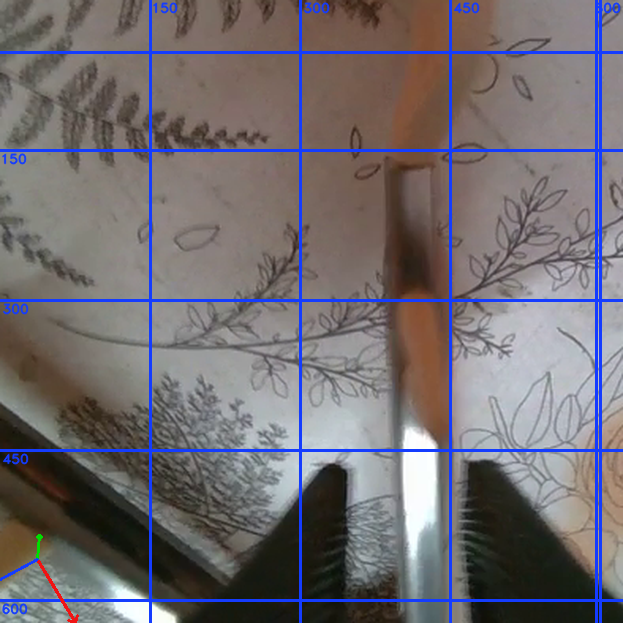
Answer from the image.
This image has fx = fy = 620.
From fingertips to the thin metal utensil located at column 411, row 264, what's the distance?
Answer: 4.1 cm
